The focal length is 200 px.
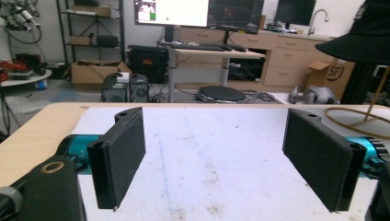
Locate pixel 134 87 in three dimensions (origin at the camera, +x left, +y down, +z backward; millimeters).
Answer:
(490, -181, -1618)

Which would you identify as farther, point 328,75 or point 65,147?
point 328,75

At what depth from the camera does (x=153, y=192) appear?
20.8 centimetres

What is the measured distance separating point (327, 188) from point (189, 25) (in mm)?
1782

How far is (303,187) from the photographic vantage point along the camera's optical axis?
0.775 ft

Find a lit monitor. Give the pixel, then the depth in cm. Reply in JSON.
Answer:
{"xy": [172, 12], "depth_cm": 159.4}

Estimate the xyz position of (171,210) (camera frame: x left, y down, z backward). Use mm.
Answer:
(23, 95, -190)

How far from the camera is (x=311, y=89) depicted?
2.56 m

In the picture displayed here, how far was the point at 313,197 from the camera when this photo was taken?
0.22 metres

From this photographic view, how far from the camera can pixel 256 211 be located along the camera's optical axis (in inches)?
7.77

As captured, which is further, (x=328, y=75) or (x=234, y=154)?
(x=328, y=75)

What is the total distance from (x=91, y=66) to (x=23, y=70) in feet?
2.18

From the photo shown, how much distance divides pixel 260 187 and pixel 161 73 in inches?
103.57

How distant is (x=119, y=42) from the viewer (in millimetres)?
2740

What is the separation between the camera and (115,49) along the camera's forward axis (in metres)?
2.77

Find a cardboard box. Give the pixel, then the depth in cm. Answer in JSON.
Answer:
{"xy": [86, 70], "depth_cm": 221.0}

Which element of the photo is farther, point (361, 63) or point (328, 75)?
point (328, 75)

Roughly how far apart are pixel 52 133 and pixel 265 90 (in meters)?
2.96

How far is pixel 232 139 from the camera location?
327 mm
